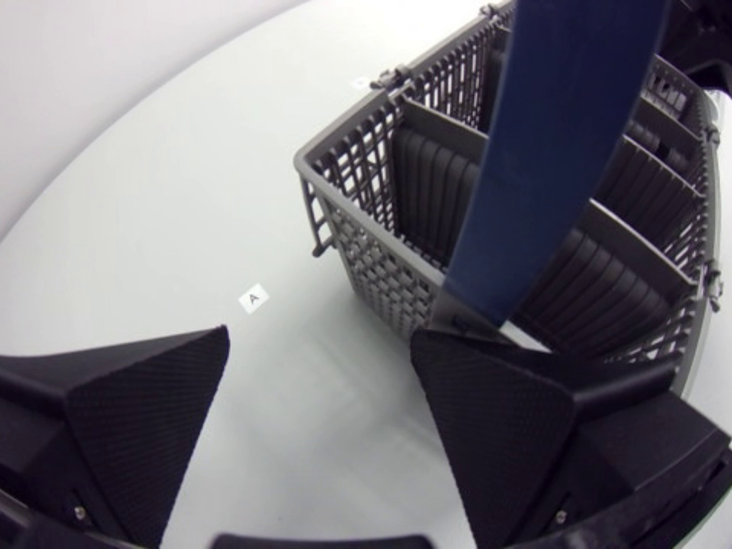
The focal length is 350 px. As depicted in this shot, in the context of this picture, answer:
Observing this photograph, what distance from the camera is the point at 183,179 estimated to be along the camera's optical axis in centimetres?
27.9

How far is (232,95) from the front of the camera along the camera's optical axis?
328 mm

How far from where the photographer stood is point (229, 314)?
0.219 m

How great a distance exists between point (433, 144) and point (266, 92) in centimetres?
26.5

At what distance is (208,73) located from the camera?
362 mm

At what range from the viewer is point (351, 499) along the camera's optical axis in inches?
6.47

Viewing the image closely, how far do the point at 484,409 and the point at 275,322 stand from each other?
166 millimetres

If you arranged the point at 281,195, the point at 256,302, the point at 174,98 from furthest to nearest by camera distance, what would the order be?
the point at 174,98, the point at 281,195, the point at 256,302

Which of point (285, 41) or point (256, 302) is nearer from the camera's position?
point (256, 302)

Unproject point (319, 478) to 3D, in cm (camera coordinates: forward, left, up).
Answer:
(17.2, 2.3, -11.7)

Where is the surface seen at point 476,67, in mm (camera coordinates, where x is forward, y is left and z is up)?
(167, -68, 117)

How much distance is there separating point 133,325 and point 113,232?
0.109m

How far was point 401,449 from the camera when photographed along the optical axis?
175mm

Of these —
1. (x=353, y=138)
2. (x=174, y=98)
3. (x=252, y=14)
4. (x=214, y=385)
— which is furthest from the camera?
(x=252, y=14)

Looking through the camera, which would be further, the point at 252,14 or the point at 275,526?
the point at 252,14

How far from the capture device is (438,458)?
17.1cm

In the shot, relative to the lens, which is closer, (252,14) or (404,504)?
(404,504)

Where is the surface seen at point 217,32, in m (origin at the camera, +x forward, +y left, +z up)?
(0.390, 0.214, 0.364)

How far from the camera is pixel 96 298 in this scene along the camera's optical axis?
234 mm

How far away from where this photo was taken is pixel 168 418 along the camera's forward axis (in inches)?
2.74

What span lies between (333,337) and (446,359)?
0.125 meters

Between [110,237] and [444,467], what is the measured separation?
332mm

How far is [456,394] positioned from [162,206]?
0.291 metres
